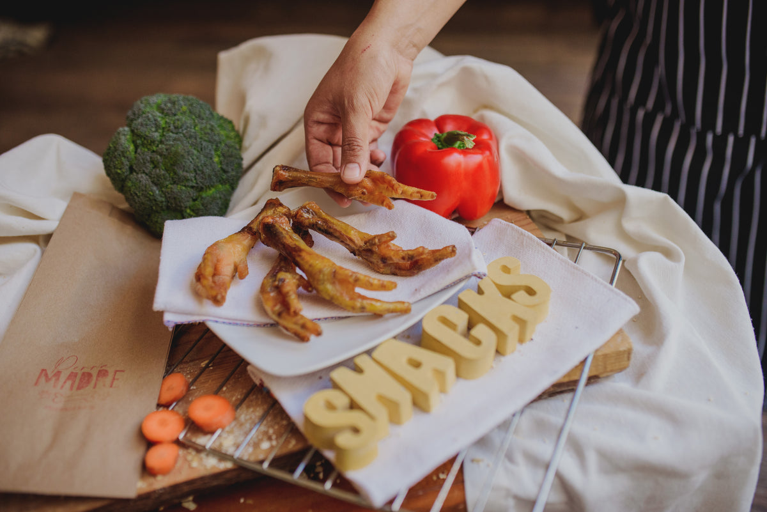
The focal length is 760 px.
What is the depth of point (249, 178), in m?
0.705
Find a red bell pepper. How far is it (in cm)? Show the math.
Position in the image: (449, 164)
Edge pixels: (401, 129), (495, 197)
Apparent size = sqrt((495 - 401)^2 + (197 - 129)^2) = 116 px
True size: about 10.0 cm
Distance from the camera = focal length * true size / apparent size = 760 * 10.0 / 116 = 65.5 cm
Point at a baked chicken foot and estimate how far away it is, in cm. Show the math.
Position in the image: (359, 192)
Edge pixels: (271, 174), (436, 196)
Apparent size = sqrt((436 - 271)^2 + (196 - 174)^2) = 166 px
True size: about 13.0 cm
Distance from the camera = focal length * true size / apparent size = 760 * 13.0 / 166 = 59.5 cm
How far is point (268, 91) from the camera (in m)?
0.740
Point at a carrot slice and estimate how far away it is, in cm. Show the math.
Position in the image: (211, 412)
Edge pixels: (186, 411), (234, 414)
Apparent size = sqrt((234 - 186)^2 + (414 - 411)^2) = 48 px
True size: about 3.1 cm
Distance from the camera = focal length * true size / apparent size = 760 * 3.1 / 48 = 49.1 cm
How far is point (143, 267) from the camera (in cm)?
62.3
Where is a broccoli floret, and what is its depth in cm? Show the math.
Position in the image: (174, 160)
Edge pixels: (103, 161), (241, 160)
Apparent size = sqrt((241 - 103)^2 + (161 - 160)^2) = 138 px
True size: about 11.8 cm
Distance from the camera = focal length * true size / apparent size = 760 * 11.8 / 138 = 65.0 cm
